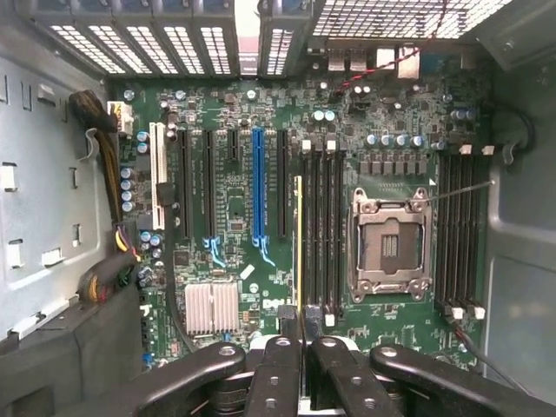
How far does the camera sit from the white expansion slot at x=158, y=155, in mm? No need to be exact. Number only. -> 273
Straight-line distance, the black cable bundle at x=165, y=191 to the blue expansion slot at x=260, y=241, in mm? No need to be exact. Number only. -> 86
